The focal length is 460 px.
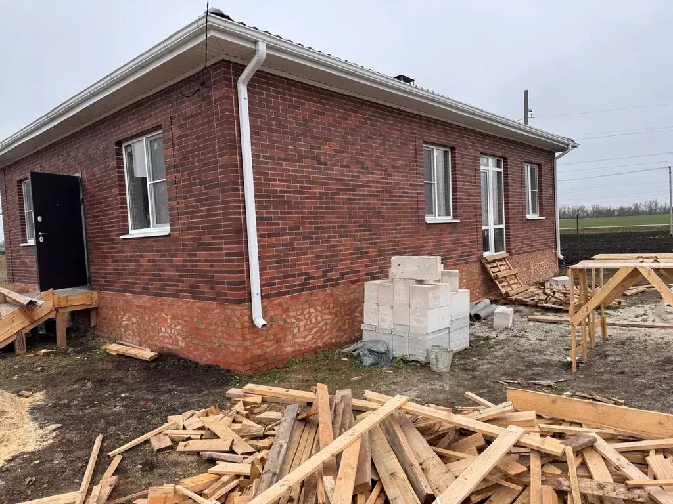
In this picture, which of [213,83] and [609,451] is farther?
[213,83]

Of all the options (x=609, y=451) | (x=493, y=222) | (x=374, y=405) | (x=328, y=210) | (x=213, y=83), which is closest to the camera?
(x=609, y=451)

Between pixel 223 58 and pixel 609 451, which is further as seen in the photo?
pixel 223 58

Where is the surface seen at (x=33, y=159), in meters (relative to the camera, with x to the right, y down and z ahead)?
(-6.33, -1.95, 9.62)

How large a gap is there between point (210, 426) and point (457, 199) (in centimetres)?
697

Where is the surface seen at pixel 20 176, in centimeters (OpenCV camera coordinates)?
(-704, -169, 1026)

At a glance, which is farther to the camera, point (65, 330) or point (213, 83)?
point (65, 330)

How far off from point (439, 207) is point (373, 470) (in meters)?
6.96

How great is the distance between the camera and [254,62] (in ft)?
17.3

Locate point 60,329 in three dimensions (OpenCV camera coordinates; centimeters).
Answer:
(-467, 131, 780)

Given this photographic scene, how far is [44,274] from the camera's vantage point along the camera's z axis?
7.73 m

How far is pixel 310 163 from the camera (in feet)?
21.3

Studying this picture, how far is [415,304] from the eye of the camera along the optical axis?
6090 millimetres

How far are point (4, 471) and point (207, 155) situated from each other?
12.5 ft

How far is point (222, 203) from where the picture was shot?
5.66 m

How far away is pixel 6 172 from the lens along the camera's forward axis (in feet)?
35.6

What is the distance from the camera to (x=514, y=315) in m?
8.88

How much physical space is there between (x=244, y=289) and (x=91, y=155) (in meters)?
4.36

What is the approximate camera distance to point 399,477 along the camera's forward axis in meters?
2.83

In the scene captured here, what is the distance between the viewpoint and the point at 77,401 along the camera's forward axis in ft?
17.2

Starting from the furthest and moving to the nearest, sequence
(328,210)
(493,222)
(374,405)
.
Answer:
(493,222) → (328,210) → (374,405)

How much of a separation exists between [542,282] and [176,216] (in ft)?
31.8

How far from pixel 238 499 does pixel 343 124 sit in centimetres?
541
